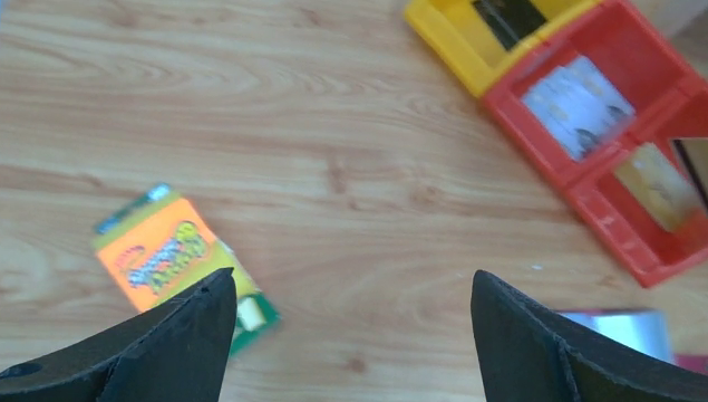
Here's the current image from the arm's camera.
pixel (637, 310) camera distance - 0.46 meters
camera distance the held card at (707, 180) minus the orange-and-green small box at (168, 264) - 0.06 meters
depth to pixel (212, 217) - 0.42 meters
